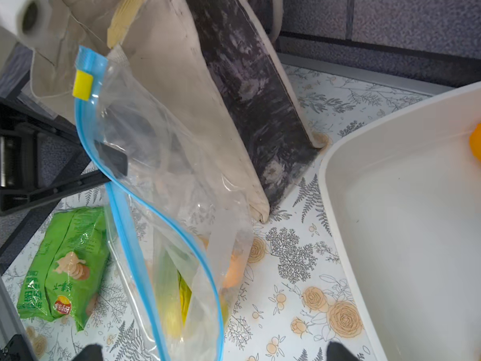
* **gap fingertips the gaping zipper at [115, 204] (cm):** 12.6
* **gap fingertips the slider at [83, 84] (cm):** 16.1
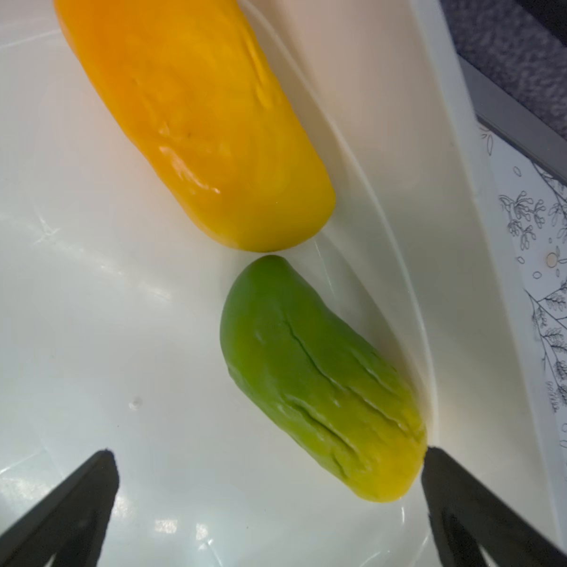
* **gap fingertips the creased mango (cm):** 3.5
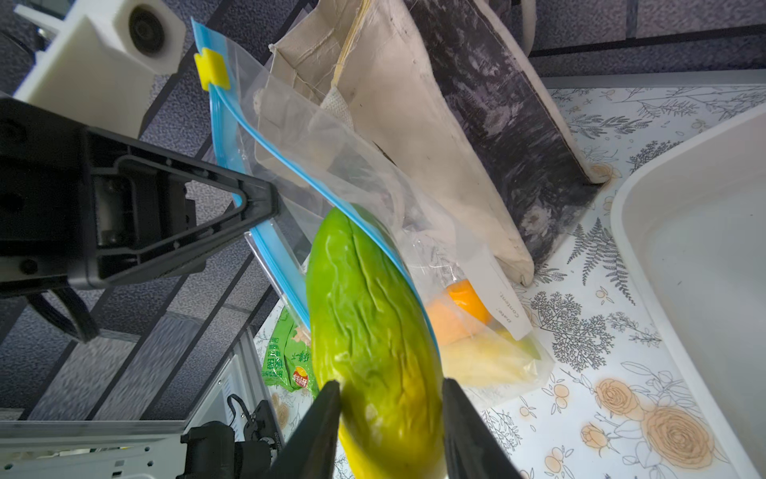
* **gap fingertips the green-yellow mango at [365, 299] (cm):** 3.2
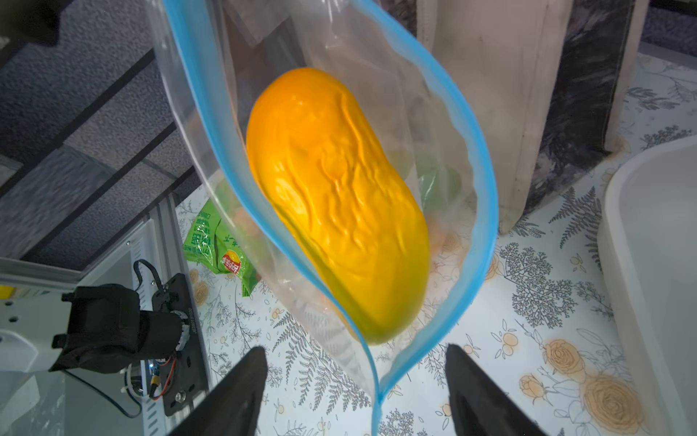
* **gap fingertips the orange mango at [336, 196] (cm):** 5.9
